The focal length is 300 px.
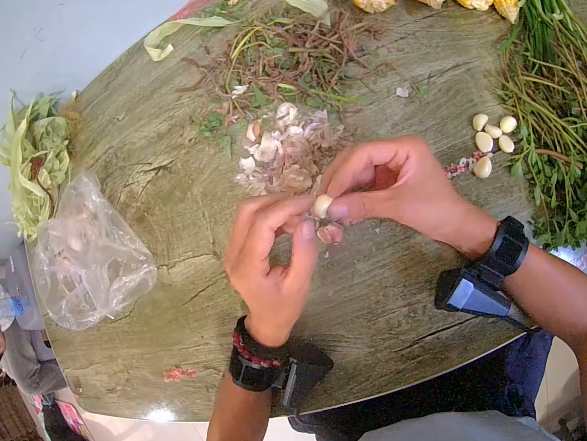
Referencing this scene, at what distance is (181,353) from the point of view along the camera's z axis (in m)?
0.357

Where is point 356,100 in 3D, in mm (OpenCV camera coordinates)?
(67, -127, 297)

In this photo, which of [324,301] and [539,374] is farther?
[539,374]

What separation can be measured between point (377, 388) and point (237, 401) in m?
0.152

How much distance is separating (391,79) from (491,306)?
0.824 feet

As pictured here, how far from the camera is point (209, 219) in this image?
0.344 meters

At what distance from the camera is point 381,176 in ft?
0.833

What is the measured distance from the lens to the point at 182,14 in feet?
1.209

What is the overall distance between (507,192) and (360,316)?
0.661 ft

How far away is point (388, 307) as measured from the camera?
0.945ft

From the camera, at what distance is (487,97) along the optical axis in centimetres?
25.6

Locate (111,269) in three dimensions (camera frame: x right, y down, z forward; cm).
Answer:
(-26.5, 7.6, 37.7)

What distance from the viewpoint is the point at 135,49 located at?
40.3 cm

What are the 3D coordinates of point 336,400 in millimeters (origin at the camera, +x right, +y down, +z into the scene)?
(46, 209, 302)

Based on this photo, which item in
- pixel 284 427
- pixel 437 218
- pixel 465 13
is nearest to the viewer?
pixel 437 218

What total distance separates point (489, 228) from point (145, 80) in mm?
482

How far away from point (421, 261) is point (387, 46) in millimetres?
237

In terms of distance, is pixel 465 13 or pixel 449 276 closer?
pixel 449 276

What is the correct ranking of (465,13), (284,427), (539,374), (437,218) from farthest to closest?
(284,427) → (539,374) → (465,13) → (437,218)

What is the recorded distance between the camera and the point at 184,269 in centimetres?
35.5

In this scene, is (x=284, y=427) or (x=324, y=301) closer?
(x=324, y=301)

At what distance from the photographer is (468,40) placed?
0.851ft

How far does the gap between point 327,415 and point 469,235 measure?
0.419 meters
